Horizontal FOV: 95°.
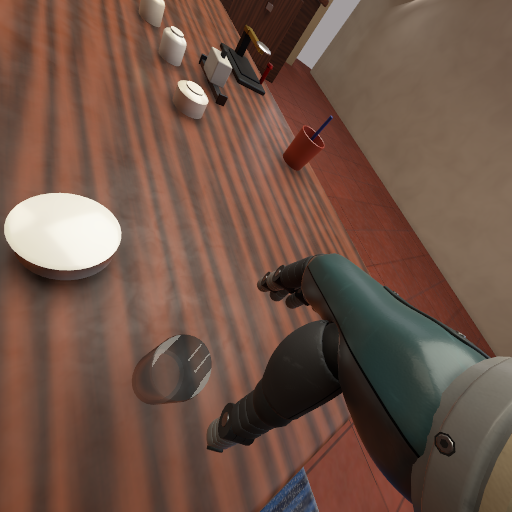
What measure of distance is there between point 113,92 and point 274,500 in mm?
976

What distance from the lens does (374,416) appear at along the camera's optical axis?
0.07m

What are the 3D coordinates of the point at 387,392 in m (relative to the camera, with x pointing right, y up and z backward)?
(0.036, -0.037, -0.064)

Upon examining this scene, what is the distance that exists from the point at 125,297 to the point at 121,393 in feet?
0.36

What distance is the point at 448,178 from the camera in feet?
11.93

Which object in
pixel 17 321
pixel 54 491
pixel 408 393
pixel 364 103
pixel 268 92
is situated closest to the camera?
pixel 408 393

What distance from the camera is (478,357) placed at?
0.218 ft

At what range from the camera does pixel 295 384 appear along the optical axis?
3.69 inches

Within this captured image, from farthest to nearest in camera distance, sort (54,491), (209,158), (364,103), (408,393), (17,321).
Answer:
(364,103)
(209,158)
(17,321)
(54,491)
(408,393)

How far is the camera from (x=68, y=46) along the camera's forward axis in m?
0.46

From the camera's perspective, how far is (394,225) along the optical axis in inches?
140.67

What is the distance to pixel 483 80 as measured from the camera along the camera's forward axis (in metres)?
3.28

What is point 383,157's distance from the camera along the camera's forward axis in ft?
14.17

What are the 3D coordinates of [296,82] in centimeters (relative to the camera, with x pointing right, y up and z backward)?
(74.0, 317.2, -429.2)

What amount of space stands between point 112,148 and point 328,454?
156.1 centimetres

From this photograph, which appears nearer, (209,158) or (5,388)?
(5,388)

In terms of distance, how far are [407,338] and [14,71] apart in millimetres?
608

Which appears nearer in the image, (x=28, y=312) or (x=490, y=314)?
(x=28, y=312)

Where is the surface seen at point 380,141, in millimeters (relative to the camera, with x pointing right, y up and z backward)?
(2303, 2118, -4341)

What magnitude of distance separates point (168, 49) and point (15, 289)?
0.68 metres

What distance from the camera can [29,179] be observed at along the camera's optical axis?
0.31 m

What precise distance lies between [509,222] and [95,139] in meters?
4.64

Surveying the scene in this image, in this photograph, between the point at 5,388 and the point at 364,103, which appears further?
the point at 364,103
